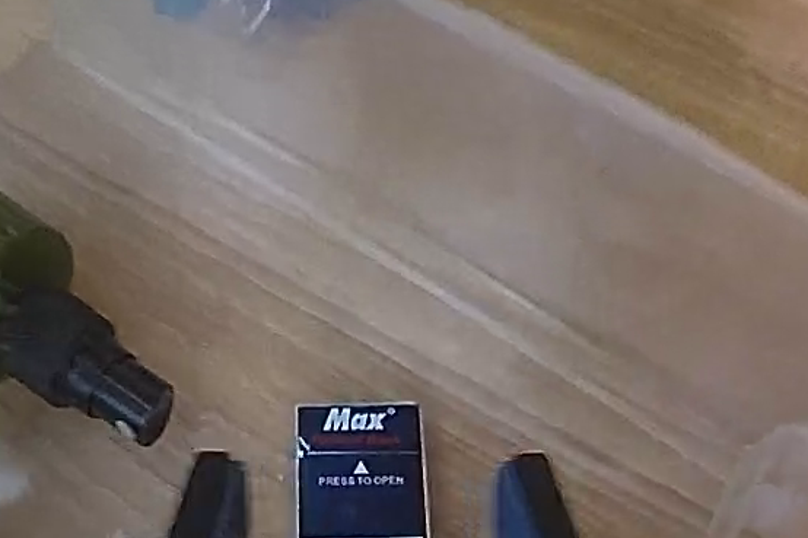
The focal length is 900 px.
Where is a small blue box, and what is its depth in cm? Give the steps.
Location: (365, 512)
Edges: (294, 514), (430, 509)
Span in the image = √((430 − 294)² + (514 − 509)²) = 136 px
Real span ≈ 2.8 cm
Depth = focal length × real span / span in the image = 900 × 2.8 / 136 = 18.5 cm
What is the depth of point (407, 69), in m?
0.186
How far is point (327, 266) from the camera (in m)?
0.223
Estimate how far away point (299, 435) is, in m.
0.187
